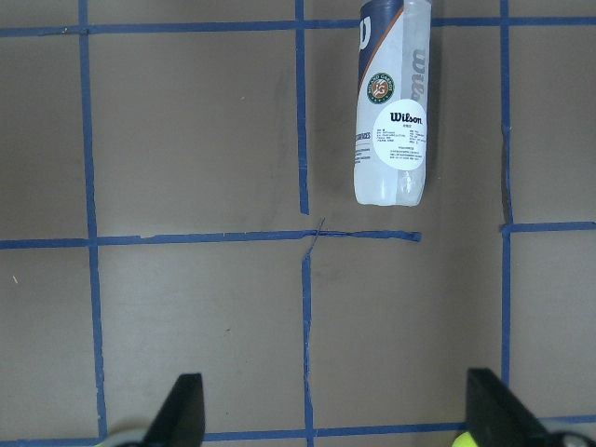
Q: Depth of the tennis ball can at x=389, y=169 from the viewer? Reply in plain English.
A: Judging by eye, the tennis ball can at x=389, y=169 is 0.433 m from the camera.
